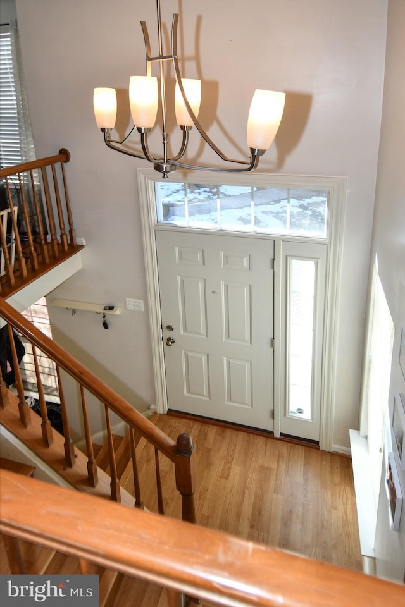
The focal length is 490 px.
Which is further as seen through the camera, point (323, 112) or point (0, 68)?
point (0, 68)

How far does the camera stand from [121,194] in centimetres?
411

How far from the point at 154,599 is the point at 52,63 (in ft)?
12.4

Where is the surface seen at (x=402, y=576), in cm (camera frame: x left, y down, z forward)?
(-76, 104, 188)

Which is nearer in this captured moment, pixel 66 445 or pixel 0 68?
pixel 66 445

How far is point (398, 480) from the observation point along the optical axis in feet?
6.54

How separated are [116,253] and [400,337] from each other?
2840mm

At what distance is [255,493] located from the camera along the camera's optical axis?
12.6ft

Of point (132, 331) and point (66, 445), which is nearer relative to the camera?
point (66, 445)

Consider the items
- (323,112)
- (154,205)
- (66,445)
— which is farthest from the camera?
(154,205)

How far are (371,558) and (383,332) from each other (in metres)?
1.37

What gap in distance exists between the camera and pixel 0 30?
14.9ft

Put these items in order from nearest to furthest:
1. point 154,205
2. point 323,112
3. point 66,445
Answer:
point 66,445, point 323,112, point 154,205

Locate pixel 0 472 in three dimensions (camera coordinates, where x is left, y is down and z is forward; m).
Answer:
(0.31, 0.26, 0.77)

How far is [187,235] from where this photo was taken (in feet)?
13.4

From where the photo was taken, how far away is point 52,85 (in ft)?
13.0

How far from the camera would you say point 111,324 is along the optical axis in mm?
4648

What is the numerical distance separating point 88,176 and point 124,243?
628mm

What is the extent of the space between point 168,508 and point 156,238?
2.13 m

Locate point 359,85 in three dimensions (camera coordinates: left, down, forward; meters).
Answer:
(-1.01, -1.41, 3.18)

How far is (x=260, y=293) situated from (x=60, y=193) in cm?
194

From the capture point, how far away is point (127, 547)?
25.4 inches

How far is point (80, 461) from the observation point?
110 inches
